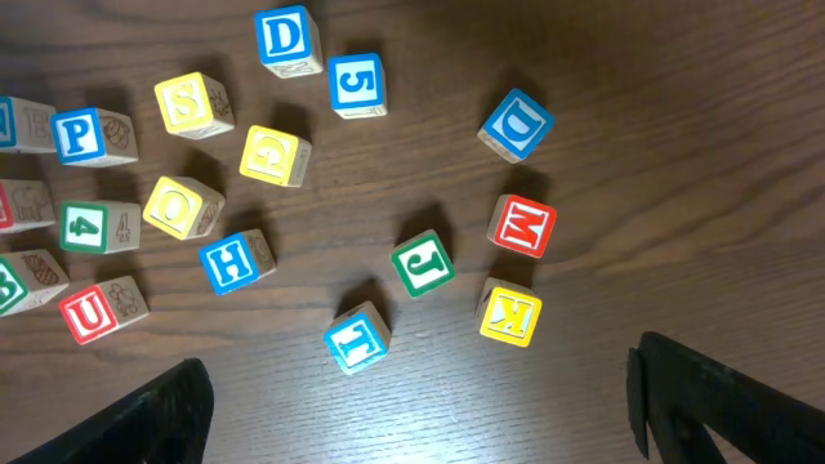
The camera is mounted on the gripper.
### To hold on to the yellow cube at column 196, row 110 for as long as possible while panning, which way should the camera go, left or right?
left

### If you cut out the block at column 520, row 123 and the yellow cube at column 196, row 110 and pasted them in a row reversing their left-to-right order, which would be leftmost, the block at column 520, row 123 or the yellow cube at column 196, row 110?
the block

